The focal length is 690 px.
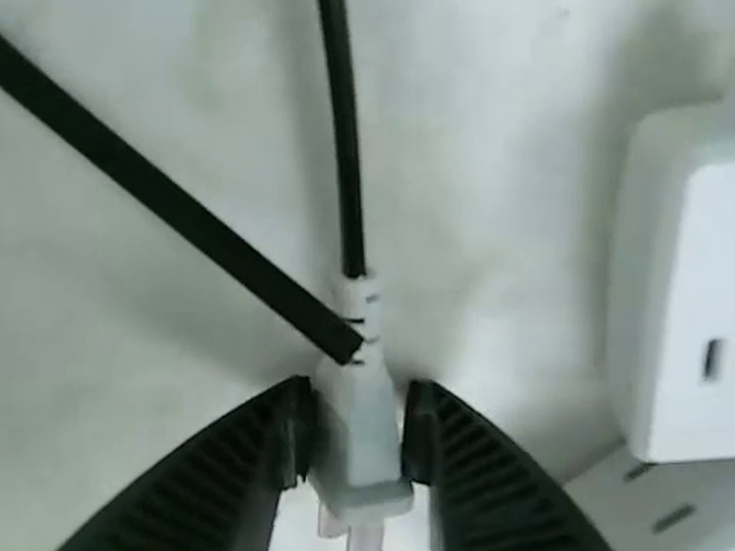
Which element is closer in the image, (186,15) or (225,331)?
(186,15)

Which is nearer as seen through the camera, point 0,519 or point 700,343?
point 700,343

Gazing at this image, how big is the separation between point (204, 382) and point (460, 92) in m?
0.071

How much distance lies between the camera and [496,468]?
4.04 inches

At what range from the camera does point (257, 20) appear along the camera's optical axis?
9.8 cm

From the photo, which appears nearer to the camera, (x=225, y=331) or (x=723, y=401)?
(x=723, y=401)

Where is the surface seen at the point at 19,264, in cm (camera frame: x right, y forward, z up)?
(-6.1, 11.8, 0.2)

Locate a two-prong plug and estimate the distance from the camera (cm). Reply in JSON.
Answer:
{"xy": [361, 466], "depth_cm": 11.9}

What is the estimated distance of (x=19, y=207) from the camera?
0.113 m

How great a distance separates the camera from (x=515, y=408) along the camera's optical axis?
134mm

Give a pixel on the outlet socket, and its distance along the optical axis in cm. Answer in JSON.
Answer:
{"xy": [731, 308], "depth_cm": 9.4}

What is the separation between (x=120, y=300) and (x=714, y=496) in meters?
0.107

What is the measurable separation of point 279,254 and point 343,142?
0.026m

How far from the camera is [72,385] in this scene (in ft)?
0.433

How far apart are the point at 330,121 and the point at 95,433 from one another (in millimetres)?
82

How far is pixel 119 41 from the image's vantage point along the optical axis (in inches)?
3.92

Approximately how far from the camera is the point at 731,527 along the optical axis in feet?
0.371

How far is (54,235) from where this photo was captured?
0.115 m

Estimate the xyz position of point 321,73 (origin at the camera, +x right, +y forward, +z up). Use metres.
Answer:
(-0.007, 0.101, 0.029)
